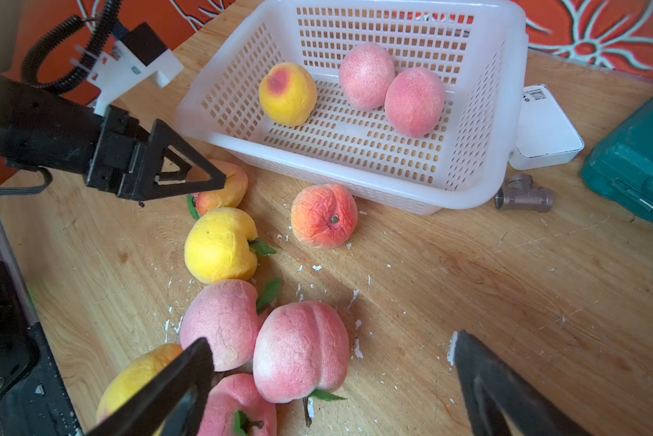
Would a 6 in slot accommodate the orange peach at column 323, row 213 widthwise? (Y/N)
Y.
How wide does the red peach at column 303, row 344 measure?
Approx. 3 in.
Which of the basket and the orange peach at column 323, row 213 is at the greater distance from the camera?
The basket.
what is distance of the red peach at column 303, row 344 to the camera
Approx. 8 in.
